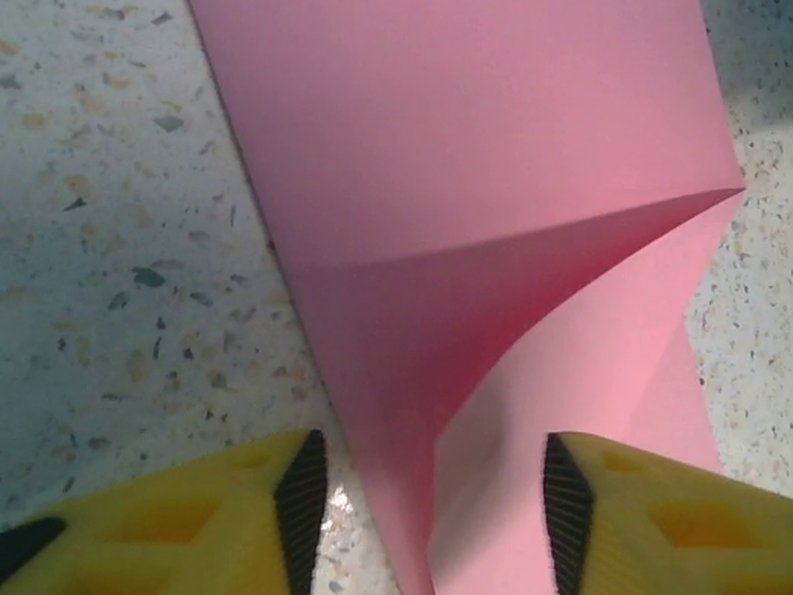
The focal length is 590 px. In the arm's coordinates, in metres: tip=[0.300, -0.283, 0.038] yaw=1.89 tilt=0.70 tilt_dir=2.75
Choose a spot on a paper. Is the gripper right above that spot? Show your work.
Paper: at (464, 64)
Where the gripper would land: (371, 421)
Gap right in the picture ≈ 0.021 m
Gap up in the picture ≈ 0.073 m
Picture right, in the arm's axes = (cos(yaw), sin(yaw)) = (cos(1.89), sin(1.89)) = (-0.314, 0.949)
Picture up, in the arm's axes = (-sin(yaw), cos(yaw)) = (-0.949, -0.314)
Move = gap right × picture right + gap up × picture up = 0.021 × (-0.314, 0.949) + 0.073 × (-0.949, -0.314) = (-0.076, -0.003) m
New position = tip + move = (0.300, -0.283) + (-0.076, -0.003) = (0.224, -0.286) m
Distance to move = √((-0.076)² + (-0.003)²) = 0.076 m
Lined up (within 0.02 m)? 0.076 ≥ 0.02, so no
